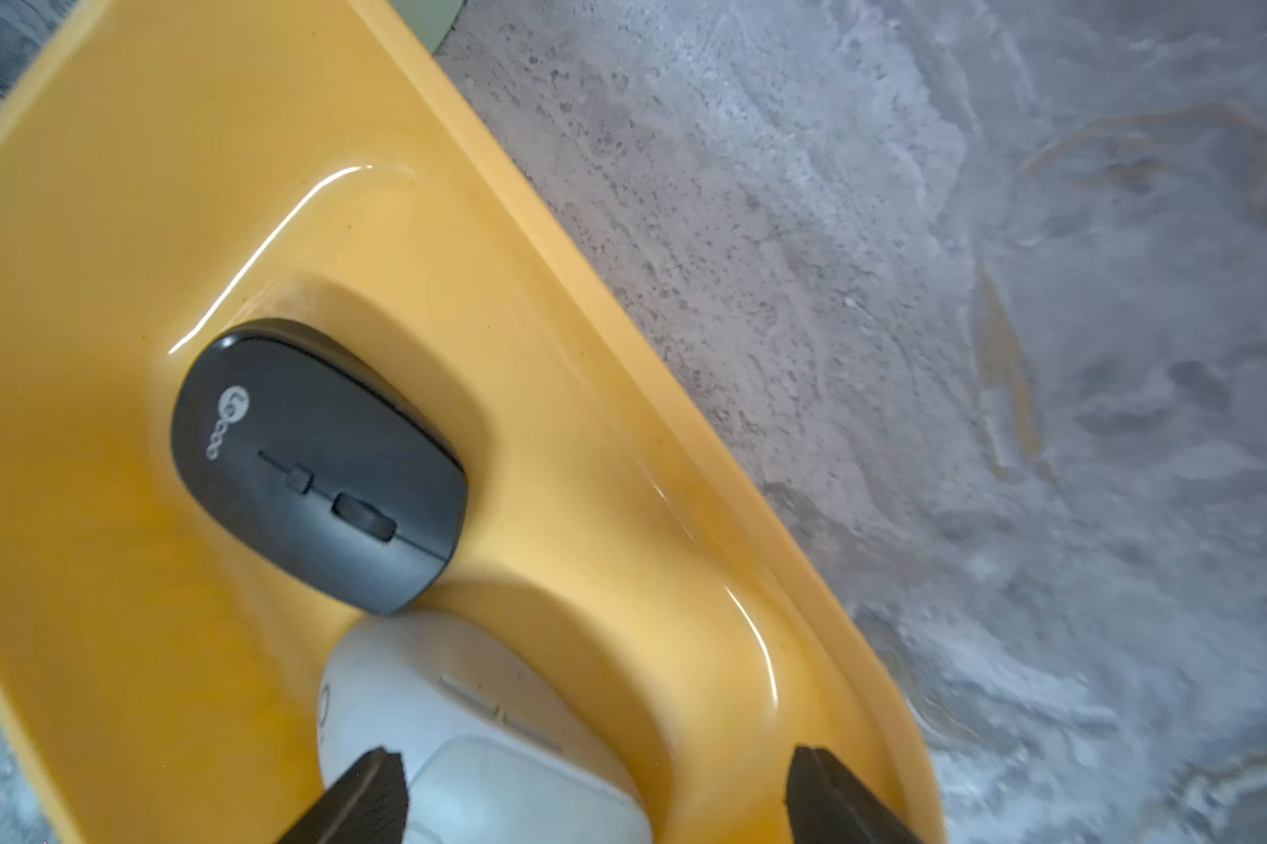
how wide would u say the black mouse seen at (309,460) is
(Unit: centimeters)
5.7 centimeters
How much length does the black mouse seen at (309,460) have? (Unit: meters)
0.086 meters
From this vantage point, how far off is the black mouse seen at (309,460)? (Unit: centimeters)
14.4 centimeters
